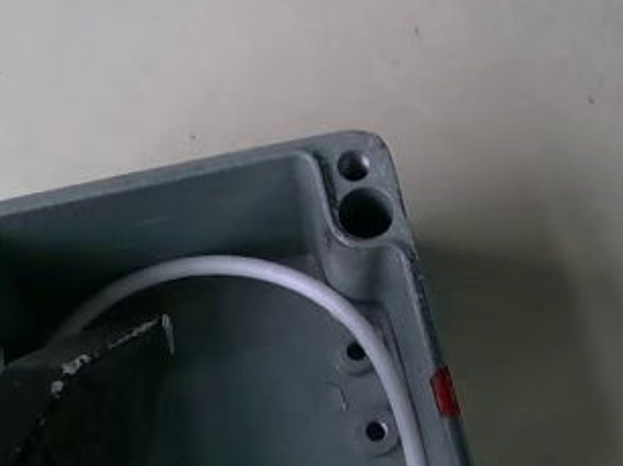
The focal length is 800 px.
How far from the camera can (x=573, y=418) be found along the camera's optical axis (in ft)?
0.438

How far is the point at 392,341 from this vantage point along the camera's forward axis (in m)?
0.121

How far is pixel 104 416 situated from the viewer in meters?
0.083

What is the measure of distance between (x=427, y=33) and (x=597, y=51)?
0.034 m

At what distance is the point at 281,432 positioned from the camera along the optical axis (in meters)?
0.129

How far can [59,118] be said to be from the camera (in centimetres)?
15.5

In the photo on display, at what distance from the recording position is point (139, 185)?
0.107m

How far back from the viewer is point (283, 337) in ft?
0.426

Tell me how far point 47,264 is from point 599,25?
11.4 cm

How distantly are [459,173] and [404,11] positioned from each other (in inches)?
1.44

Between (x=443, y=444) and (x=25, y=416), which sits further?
(x=443, y=444)

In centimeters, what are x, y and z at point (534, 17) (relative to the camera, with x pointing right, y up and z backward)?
(4.5, 4.3, -16.0)

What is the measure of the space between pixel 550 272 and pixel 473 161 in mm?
26

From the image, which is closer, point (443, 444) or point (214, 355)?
point (443, 444)

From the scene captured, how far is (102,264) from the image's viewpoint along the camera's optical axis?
0.394 feet

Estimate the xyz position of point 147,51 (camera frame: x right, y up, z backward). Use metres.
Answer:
(-0.031, 0.035, -0.160)

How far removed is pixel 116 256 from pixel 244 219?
2.0 centimetres

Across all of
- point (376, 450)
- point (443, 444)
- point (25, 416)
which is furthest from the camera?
point (376, 450)

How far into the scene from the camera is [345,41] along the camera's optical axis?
160 mm

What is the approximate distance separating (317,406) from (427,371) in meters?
0.031

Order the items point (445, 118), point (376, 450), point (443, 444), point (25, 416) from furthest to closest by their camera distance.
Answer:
point (445, 118), point (376, 450), point (443, 444), point (25, 416)

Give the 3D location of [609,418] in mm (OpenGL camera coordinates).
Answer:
(51, -32, -133)

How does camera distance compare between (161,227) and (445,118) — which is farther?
(445,118)
